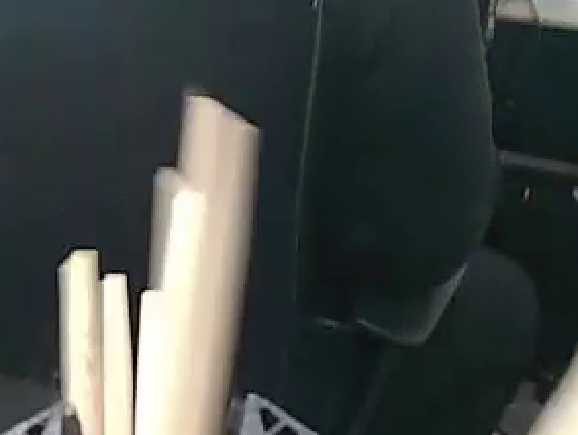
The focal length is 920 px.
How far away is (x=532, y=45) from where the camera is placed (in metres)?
1.62

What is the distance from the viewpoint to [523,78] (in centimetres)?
164.6

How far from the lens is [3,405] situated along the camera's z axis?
428 mm

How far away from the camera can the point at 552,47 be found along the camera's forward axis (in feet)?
5.26

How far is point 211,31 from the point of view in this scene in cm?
48.8

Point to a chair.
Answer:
[58,139]
